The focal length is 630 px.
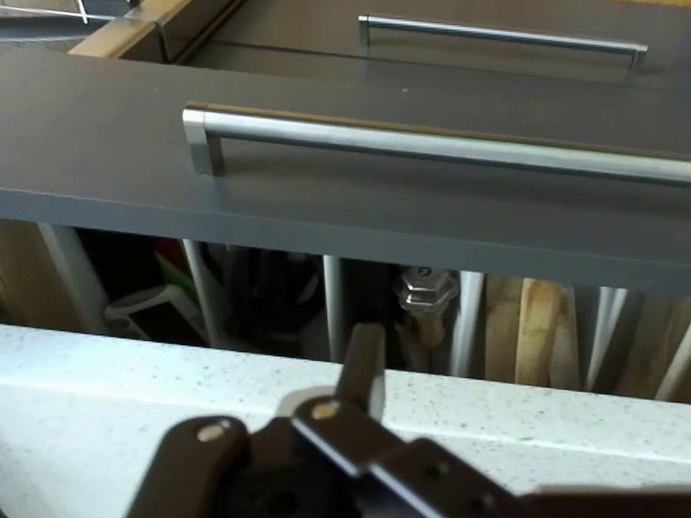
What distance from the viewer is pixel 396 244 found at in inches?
12.08

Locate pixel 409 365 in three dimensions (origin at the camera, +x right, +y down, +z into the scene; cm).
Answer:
(5.1, 8.5, 49.3)

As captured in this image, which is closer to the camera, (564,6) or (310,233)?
(310,233)

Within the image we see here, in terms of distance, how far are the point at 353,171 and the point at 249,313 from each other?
0.15 metres

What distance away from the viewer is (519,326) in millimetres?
391

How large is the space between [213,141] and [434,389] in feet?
0.57

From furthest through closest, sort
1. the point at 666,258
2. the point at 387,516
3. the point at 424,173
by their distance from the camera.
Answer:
the point at 424,173, the point at 666,258, the point at 387,516

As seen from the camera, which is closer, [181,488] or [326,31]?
[181,488]

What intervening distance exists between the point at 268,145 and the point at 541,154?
150 mm

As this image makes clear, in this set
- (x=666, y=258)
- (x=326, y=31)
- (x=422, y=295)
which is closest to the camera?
(x=666, y=258)

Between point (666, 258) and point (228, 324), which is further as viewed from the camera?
point (228, 324)

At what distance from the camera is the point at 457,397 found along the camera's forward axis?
0.34 metres

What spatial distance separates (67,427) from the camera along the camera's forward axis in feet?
1.25

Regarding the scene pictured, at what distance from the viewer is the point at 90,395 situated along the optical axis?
0.35m

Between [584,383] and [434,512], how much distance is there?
0.40 m

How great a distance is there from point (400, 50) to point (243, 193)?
1.626 feet

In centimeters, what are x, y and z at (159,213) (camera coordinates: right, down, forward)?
(-9.0, -2.2, 32.3)

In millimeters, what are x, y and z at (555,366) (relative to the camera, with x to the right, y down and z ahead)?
(143, 74, 413)

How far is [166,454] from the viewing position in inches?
4.13

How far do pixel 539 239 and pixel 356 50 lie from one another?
526 millimetres

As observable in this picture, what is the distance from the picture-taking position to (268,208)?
31.9 cm

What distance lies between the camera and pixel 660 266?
283 millimetres

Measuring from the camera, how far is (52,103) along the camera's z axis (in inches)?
15.69
